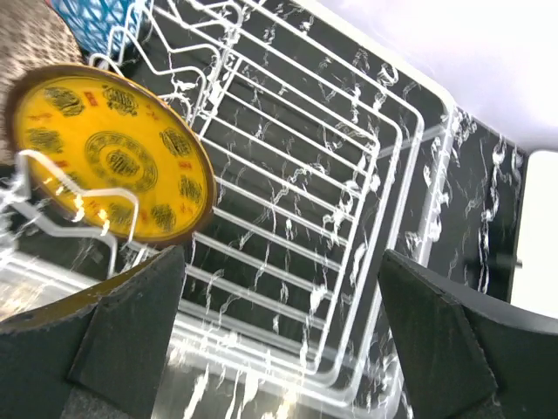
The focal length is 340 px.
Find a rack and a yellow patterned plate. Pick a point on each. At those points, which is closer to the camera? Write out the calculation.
Rack: pixel (299, 187), depth ≈ 39.2 cm
Yellow patterned plate: pixel (105, 130), depth ≈ 23.9 cm
Compare the depths: 23.9 < 39.2
Answer: yellow patterned plate
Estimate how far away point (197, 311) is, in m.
0.325
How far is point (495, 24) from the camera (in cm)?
39.1
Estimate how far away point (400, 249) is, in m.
0.423
